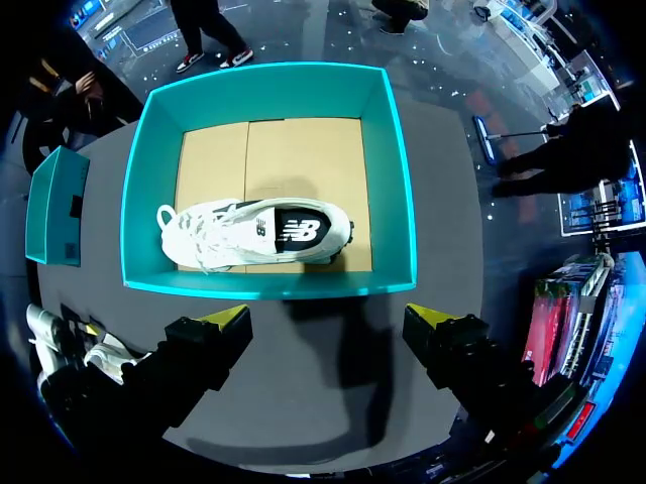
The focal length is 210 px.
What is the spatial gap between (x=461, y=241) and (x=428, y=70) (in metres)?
1.695

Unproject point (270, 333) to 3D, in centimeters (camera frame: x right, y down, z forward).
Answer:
(-9.9, 17.3, 32.9)

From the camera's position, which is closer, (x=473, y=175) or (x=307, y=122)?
(x=307, y=122)

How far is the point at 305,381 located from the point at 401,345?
19.4 cm

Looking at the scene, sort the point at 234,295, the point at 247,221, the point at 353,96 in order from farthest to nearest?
the point at 353,96 > the point at 247,221 > the point at 234,295

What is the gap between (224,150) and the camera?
1.108ft

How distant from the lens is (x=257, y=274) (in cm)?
31.6

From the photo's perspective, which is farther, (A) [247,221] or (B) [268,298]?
(A) [247,221]

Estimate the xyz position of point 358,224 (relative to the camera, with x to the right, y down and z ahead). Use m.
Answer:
(0.052, -0.013, 0.356)

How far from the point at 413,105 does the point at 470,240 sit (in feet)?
1.085

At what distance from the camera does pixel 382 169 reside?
29.1 centimetres

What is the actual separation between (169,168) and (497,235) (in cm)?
174.8

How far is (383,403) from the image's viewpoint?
0.338m

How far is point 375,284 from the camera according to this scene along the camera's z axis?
22.8 cm

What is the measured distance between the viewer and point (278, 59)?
371 millimetres

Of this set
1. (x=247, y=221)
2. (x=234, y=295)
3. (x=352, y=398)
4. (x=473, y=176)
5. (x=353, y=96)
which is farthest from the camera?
(x=473, y=176)

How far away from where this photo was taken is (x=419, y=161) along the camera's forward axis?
15.34 inches

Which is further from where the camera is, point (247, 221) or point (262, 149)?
point (262, 149)

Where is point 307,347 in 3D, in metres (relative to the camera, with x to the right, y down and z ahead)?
(-0.035, 0.200, 0.334)

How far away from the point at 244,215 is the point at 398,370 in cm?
39.7

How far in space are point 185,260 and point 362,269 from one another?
0.281 metres

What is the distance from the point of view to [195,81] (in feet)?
0.690

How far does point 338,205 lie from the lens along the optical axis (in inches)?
13.96
